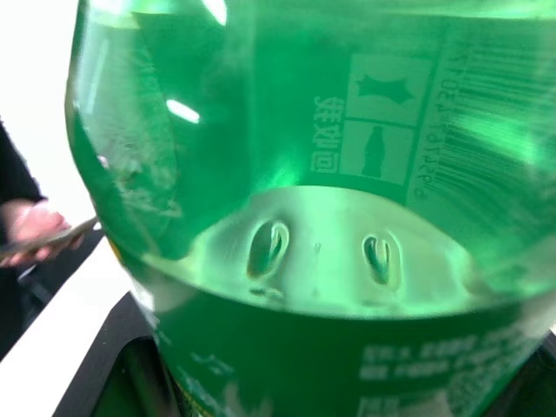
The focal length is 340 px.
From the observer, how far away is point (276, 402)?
95mm

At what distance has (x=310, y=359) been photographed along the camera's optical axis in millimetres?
83

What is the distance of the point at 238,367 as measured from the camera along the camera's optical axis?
0.093 m

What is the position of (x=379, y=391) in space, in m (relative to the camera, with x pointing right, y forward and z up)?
(0.025, 0.085, -0.045)

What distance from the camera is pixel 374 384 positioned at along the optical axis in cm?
8.4

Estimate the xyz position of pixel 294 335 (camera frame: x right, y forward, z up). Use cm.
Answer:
(0.4, 8.3, -3.0)

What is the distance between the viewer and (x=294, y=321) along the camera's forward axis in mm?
88

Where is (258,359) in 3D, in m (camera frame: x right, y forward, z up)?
(-0.005, 0.090, -0.039)

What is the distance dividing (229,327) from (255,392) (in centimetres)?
2.1

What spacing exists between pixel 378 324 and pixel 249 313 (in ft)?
0.117

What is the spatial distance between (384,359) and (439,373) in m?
0.017

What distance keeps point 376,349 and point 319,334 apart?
1.4cm

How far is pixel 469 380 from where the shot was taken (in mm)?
90

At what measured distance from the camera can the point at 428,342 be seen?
81 mm

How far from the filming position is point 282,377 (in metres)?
0.089

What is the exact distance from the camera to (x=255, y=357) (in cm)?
9.0

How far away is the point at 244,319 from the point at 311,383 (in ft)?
0.077
